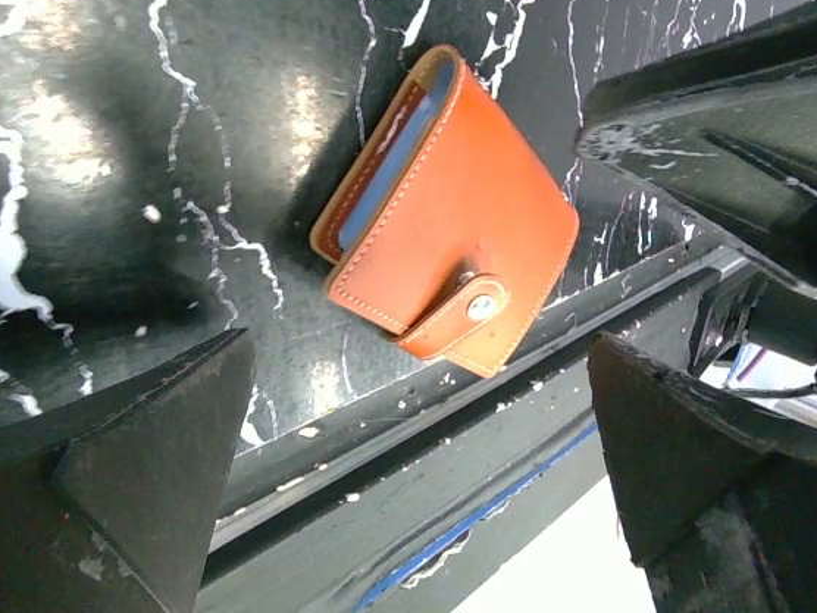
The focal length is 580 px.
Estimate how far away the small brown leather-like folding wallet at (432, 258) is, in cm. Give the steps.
Physical span ≈ 7.7 cm
Opposite edges: (387, 331), (514, 128)
Apparent span = √((514 - 387)² + (331 - 128)²) = 239 px
Depth = focal length · physical span / apparent span = 580 · 7.7 / 239 = 18.7 cm
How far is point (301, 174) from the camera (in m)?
0.156
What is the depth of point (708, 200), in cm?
17.0
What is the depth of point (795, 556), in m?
0.065
